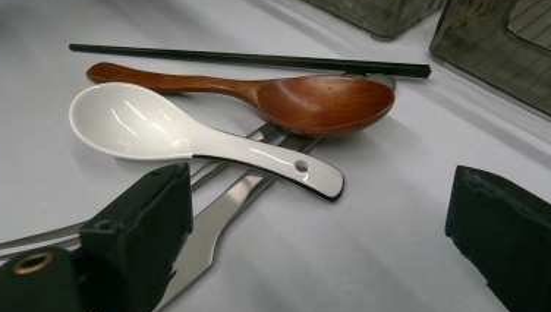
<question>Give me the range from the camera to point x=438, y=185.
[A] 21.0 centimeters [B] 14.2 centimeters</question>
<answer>B</answer>
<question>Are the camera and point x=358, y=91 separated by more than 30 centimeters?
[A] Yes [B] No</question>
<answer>B</answer>
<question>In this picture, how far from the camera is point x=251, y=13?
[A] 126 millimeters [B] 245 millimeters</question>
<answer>B</answer>
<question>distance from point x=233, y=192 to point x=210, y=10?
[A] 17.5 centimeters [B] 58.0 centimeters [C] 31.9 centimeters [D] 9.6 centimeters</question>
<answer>A</answer>
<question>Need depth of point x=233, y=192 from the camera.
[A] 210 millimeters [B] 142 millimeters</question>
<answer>B</answer>
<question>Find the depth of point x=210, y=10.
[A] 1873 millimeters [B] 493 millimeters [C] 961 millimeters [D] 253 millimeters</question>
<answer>D</answer>
